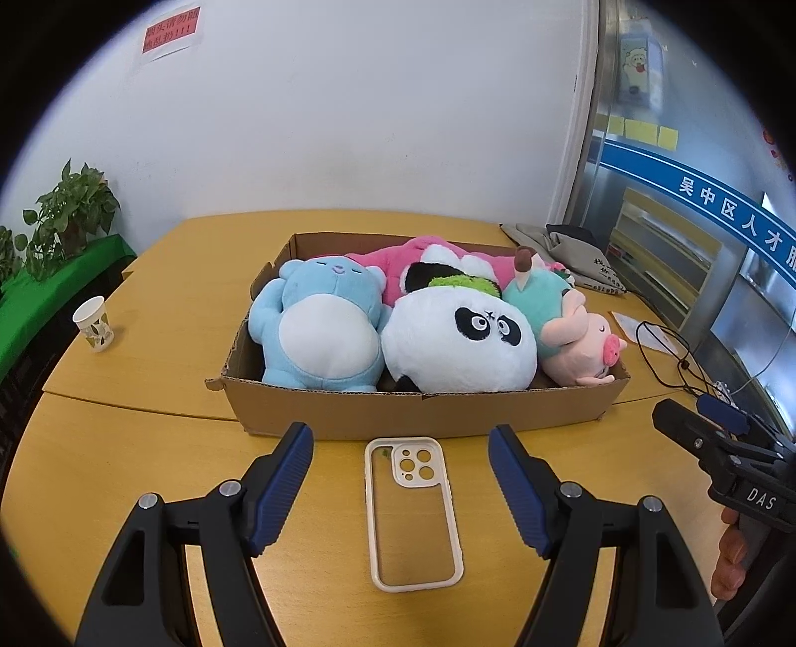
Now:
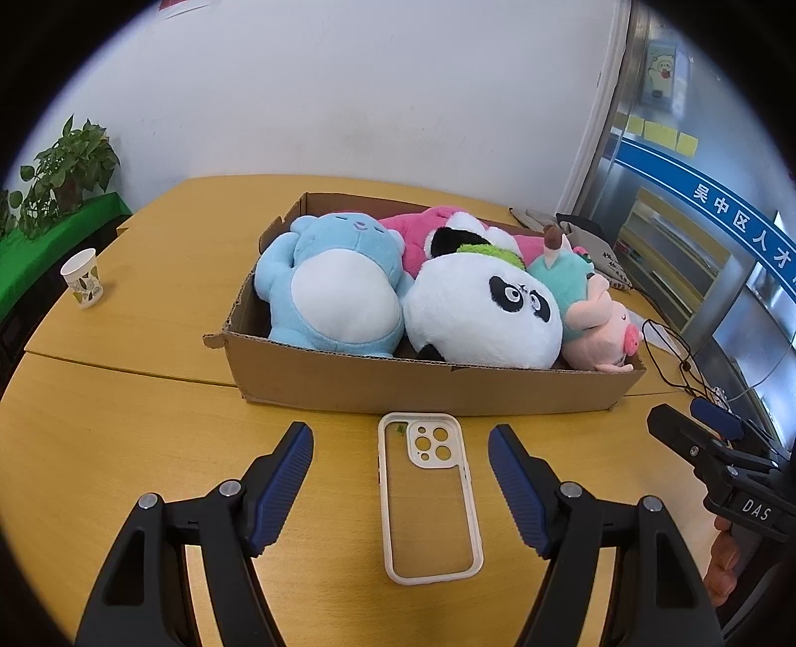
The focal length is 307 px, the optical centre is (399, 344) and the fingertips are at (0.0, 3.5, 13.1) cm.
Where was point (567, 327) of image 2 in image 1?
[543, 345]
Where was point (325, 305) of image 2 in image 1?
[309, 348]
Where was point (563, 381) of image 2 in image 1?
[536, 400]
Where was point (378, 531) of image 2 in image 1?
[365, 546]
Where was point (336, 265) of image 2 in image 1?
[316, 309]
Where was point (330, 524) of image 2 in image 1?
[323, 540]
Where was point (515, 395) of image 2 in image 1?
[489, 416]
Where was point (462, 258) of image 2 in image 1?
[430, 293]
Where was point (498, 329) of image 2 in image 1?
[465, 358]
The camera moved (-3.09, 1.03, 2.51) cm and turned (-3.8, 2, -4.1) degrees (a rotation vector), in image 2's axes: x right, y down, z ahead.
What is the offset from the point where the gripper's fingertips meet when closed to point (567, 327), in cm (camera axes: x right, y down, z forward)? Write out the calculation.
Match in image 1: (543, 345)
Lens distortion: too large to triangulate
Depth by eye ≈ 29.6 cm
Right of the camera ≈ 18.2 cm
Down from the camera ≈ -1.8 cm
From the fingertips = (right, down, depth) - fingertips = (18.2, -1.8, 29.6) - (0.0, 3.5, 13.1) = (18.2, -5.3, 16.5) cm
Between the fingers? no
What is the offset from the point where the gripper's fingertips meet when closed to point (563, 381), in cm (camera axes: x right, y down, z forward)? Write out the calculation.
Match in image 1: (536, 400)
Lens distortion: too large to triangulate
Depth by eye ≈ 25.6 cm
Right of the camera ≈ 15.3 cm
Down from the camera ≈ 3.5 cm
From the fingertips = (right, down, depth) - fingertips = (15.3, 3.5, 25.6) - (0.0, 3.5, 13.1) = (15.3, 0.0, 12.5) cm
Between the fingers? no
